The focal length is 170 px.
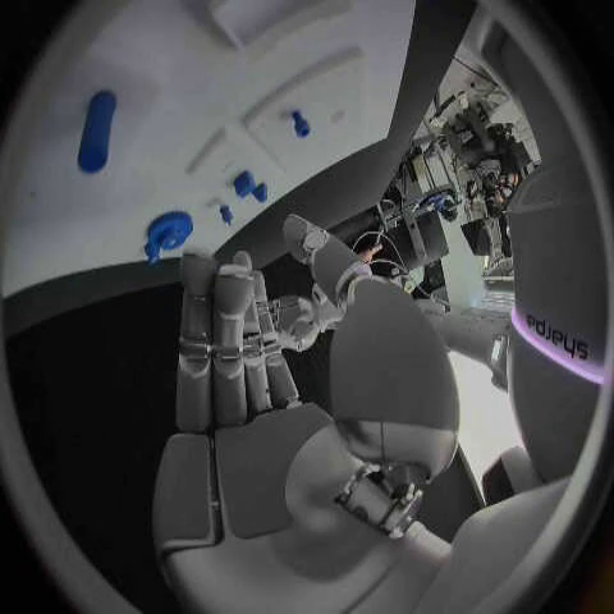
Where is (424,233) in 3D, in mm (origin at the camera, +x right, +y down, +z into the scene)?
(963, -463, 1111)

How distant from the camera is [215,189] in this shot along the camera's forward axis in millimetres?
169

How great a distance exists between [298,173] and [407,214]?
3.894 ft

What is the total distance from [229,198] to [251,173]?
0.05 metres

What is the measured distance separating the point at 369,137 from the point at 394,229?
1227mm

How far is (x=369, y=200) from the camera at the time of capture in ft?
1.72

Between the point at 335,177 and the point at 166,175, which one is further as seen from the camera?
the point at 335,177

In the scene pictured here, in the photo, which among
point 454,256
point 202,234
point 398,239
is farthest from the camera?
point 454,256

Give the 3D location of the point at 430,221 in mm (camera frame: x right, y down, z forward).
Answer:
(1035, -548, 1095)

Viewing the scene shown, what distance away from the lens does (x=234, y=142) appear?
0.12m

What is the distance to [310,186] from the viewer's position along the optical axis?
11.18 inches

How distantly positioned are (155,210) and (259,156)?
12.3 cm

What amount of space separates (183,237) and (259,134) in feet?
0.47

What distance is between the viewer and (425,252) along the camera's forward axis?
1.03 m

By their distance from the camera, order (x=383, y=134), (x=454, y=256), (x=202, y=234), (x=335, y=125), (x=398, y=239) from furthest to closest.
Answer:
1. (x=454, y=256)
2. (x=398, y=239)
3. (x=202, y=234)
4. (x=383, y=134)
5. (x=335, y=125)

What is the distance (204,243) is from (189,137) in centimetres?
20.8

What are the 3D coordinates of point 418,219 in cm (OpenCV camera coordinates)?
(95.2, -57.0, 114.3)

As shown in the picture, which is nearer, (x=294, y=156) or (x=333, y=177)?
(x=294, y=156)

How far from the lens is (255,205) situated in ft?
0.84

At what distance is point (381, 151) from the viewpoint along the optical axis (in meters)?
0.24

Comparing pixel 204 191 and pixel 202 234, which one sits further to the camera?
pixel 202 234

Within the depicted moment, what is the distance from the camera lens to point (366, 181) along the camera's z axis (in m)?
0.35

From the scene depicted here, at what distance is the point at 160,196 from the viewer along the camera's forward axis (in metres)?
0.12
